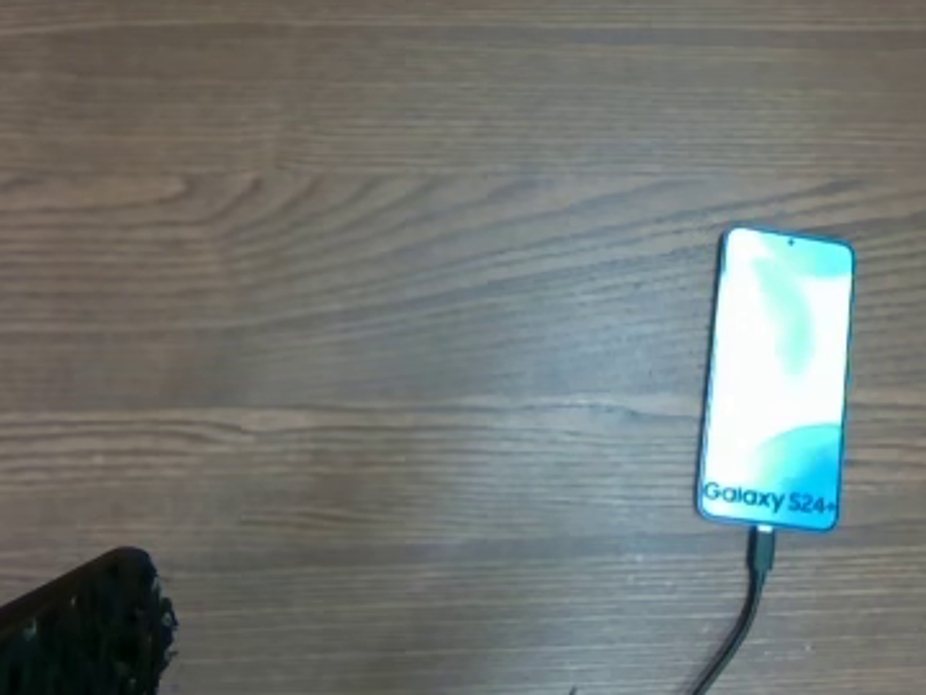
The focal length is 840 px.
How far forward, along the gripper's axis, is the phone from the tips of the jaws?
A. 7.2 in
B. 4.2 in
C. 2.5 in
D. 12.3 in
D. 12.3 in
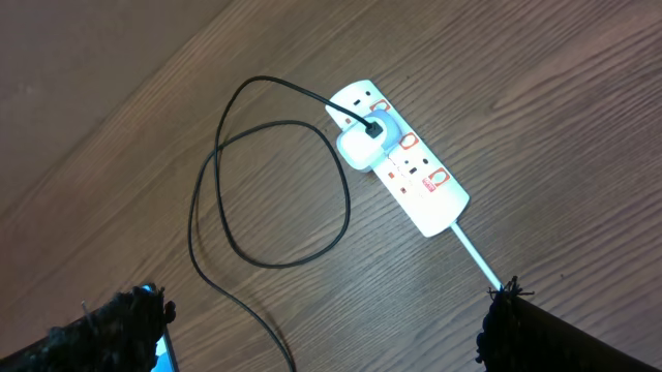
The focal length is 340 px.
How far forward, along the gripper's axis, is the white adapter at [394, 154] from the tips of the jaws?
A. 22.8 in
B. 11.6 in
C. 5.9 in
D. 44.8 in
B. 11.6 in
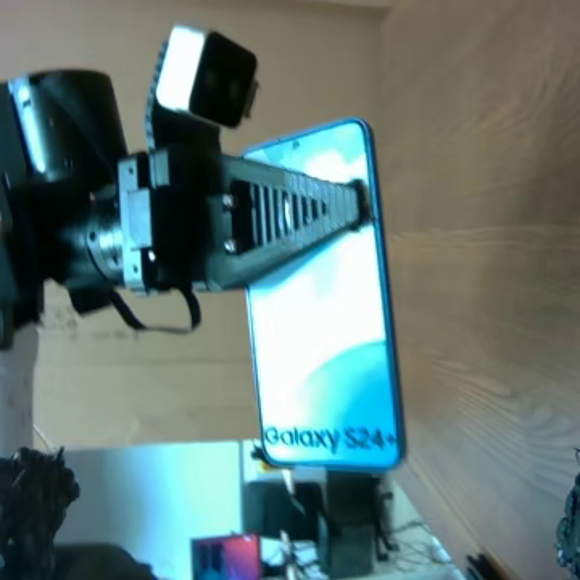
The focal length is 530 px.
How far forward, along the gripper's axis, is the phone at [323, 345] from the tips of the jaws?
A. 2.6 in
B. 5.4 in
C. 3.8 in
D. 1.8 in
B. 5.4 in
